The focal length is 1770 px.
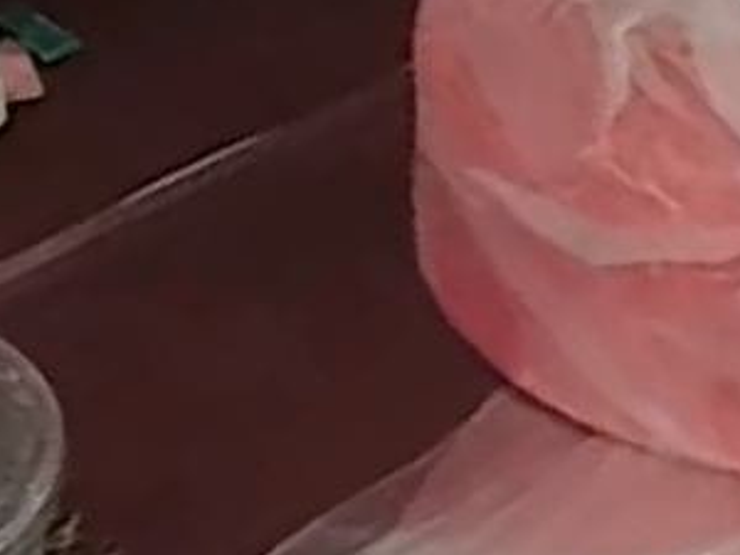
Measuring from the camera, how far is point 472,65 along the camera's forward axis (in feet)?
2.090

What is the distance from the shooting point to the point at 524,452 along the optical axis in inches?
26.08

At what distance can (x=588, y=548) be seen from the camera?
62.4cm

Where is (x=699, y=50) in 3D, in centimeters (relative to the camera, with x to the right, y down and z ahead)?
(10.4, -7.2, 56.5)

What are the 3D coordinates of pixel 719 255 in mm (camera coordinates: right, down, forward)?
(111, -7, 568)

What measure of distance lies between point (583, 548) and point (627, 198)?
0.139 m

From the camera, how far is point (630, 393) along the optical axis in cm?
64.9

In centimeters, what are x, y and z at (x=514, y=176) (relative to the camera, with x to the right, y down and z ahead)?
(5.0, -3.5, 61.3)

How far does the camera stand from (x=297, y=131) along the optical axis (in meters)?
0.766

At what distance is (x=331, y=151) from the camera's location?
2.506 feet

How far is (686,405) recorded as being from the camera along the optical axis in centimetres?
64.5

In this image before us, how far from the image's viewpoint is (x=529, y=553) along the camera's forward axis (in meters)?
0.615

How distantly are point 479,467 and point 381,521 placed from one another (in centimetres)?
4.3

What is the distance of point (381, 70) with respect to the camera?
31.40 inches

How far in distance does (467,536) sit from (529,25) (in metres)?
0.177
